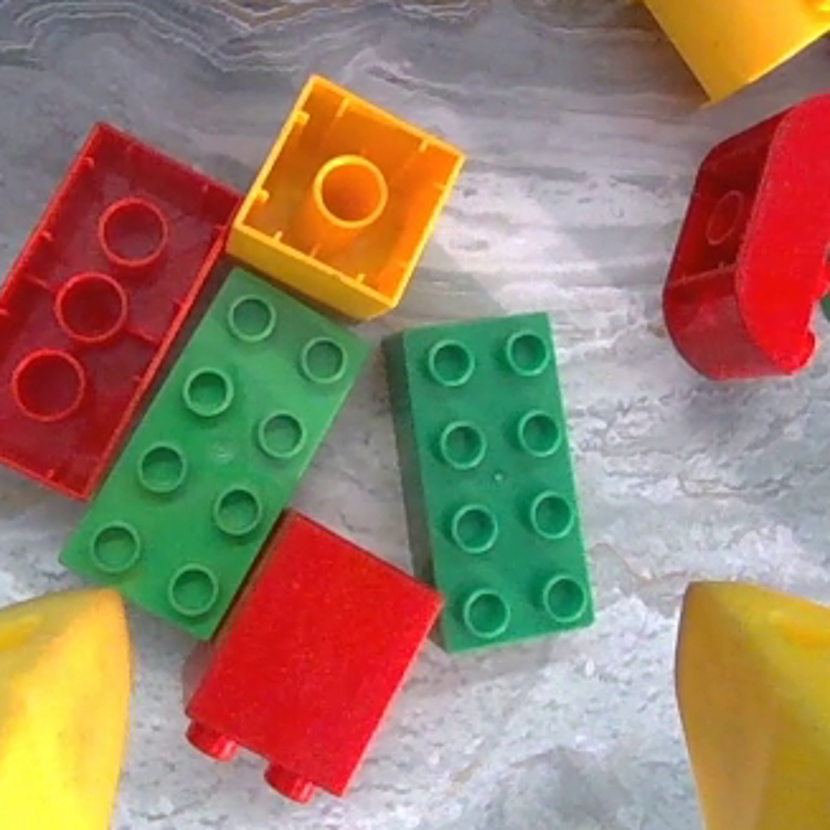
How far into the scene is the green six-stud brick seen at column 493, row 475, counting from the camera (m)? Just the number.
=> 0.197
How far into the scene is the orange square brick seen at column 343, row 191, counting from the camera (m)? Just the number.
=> 0.182
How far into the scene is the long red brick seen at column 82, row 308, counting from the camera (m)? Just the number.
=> 0.187
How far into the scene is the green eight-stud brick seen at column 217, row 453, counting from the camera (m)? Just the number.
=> 0.187
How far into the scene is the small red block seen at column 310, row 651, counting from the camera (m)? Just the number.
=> 0.174
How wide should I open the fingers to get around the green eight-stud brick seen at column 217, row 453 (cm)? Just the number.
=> 3.1
